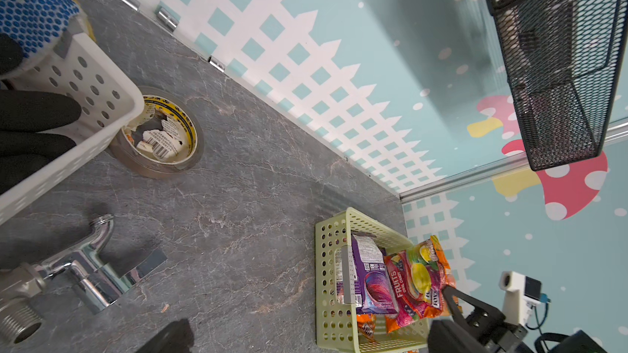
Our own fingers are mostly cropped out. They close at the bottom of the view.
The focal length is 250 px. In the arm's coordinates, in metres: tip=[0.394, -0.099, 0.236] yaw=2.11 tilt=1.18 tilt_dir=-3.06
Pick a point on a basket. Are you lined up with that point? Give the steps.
Basket: pixel (336, 319)
Going straight down, the gripper lands at: (128, 342)
Gap right in the picture ≈ 0.255 m
Gap up in the picture ≈ 0.029 m
Picture right, in the arm's axes = (cos(yaw), sin(yaw)) = (cos(2.11), sin(2.11)) = (-0.513, 0.858)
Picture up, in the arm's axes = (-sin(yaw), cos(yaw)) = (-0.858, -0.513)
Move = gap right · picture right + gap up · picture up = 0.255 · (-0.513, 0.858) + 0.029 · (-0.858, -0.513) = (-0.156, 0.204) m
New position = tip + move = (0.394, -0.099) + (-0.156, 0.204) = (0.238, 0.105) m
Distance to move = √((-0.156)² + 0.204²) = 0.257 m
Lined up (within 0.02 m)? 0.257 ≥ 0.02, so no
